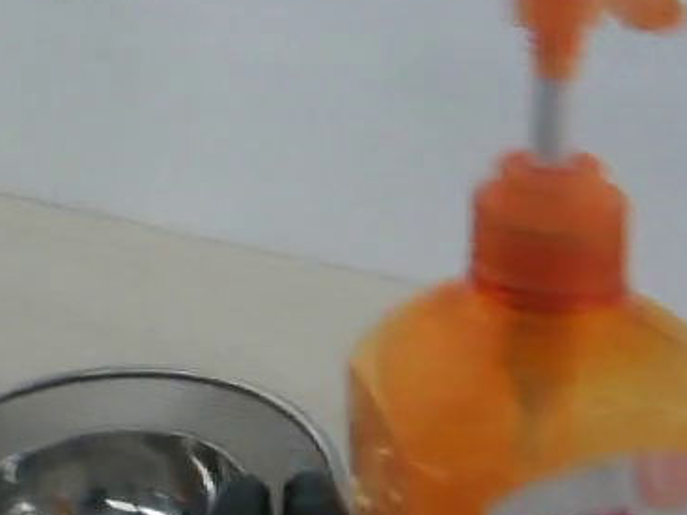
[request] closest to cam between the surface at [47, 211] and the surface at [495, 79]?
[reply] Comparing the surface at [47, 211] and the surface at [495, 79], the smaller distance from the camera belongs to the surface at [495, 79].
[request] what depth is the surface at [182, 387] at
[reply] From the lens, the surface at [182, 387] is about 49.0 cm away.
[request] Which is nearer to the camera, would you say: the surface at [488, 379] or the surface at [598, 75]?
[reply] Of the surface at [488, 379] and the surface at [598, 75], the shallower in depth is the surface at [488, 379].
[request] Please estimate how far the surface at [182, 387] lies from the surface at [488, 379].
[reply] The 3D distance between the surface at [182, 387] and the surface at [488, 379] comes to 30.5 cm.
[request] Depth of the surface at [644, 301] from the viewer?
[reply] The surface at [644, 301] is at a depth of 68.2 cm.
